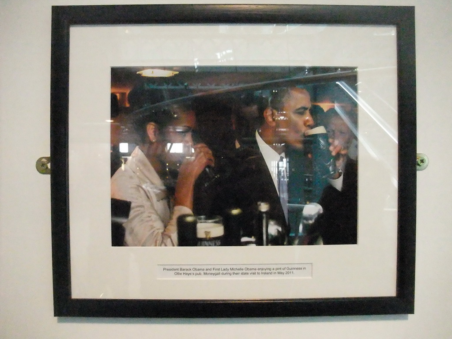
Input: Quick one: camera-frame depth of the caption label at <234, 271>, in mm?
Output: 462 millimeters.
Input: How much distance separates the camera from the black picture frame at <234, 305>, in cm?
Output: 46.1 centimeters.
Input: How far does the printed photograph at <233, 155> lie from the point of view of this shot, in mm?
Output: 462 millimeters.
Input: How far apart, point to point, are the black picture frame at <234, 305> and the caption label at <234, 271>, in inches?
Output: 1.6 inches.
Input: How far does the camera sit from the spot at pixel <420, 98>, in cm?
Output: 48.3 centimeters.
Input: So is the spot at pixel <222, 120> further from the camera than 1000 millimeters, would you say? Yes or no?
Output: No.
